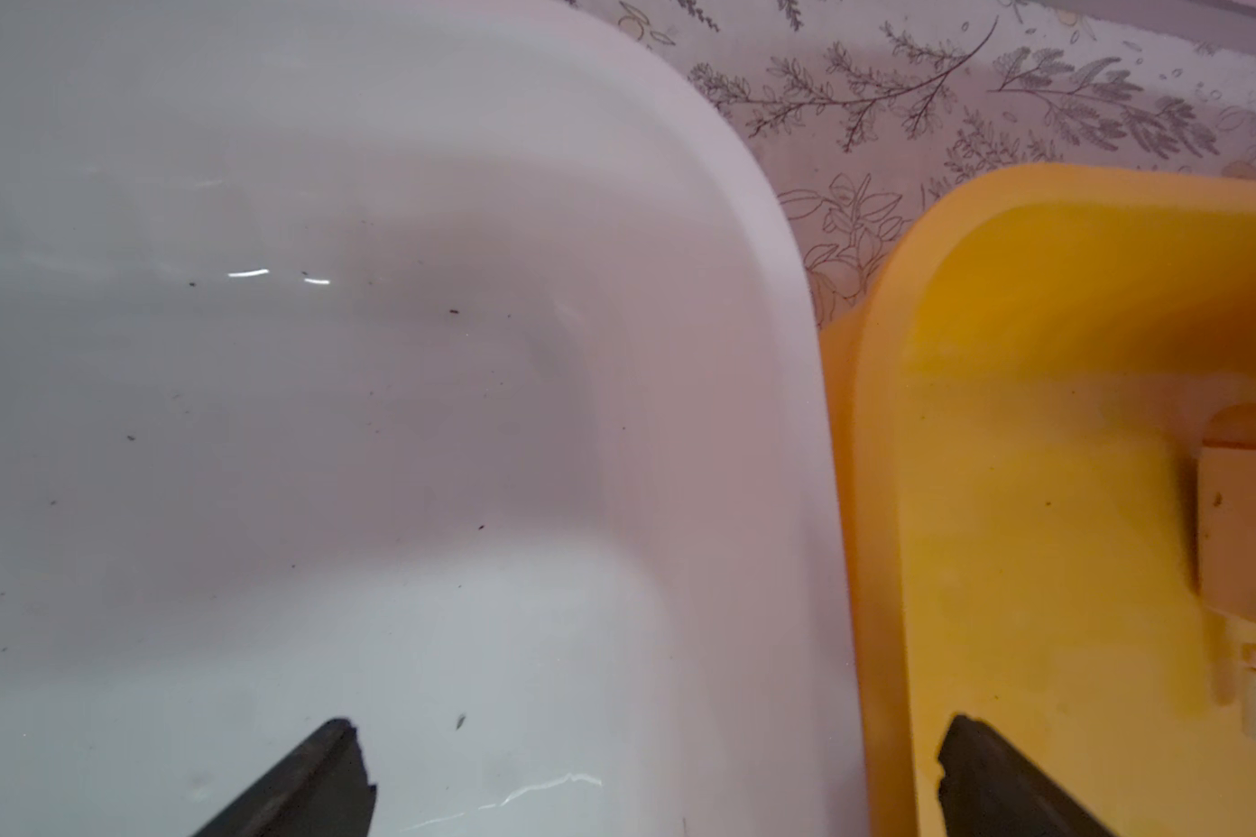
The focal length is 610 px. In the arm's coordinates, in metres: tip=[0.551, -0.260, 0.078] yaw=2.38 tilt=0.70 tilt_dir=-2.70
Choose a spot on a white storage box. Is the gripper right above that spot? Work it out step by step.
White storage box: at (287, 306)
Spot straight below the gripper: (600, 656)
Gap right in the picture ≈ -0.074 m
Gap up in the picture ≈ 0.076 m
Picture right, in the arm's axes = (cos(yaw), sin(yaw)) = (cos(2.38), sin(2.38)) = (-0.724, 0.690)
Picture up, in the arm's axes = (-sin(yaw), cos(yaw)) = (-0.690, -0.724)
Move = gap right × picture right + gap up × picture up = -0.074 × (-0.724, 0.690) + 0.076 × (-0.690, -0.724) = (0.001, -0.106) m
Target = tip + move = (0.551, -0.260) + (0.001, -0.106) = (0.552, -0.366) m
Distance to move = √(0.001² + (-0.106)²) = 0.106 m
Lined up (within 0.02 m)? 0.106 ≥ 0.02, so no
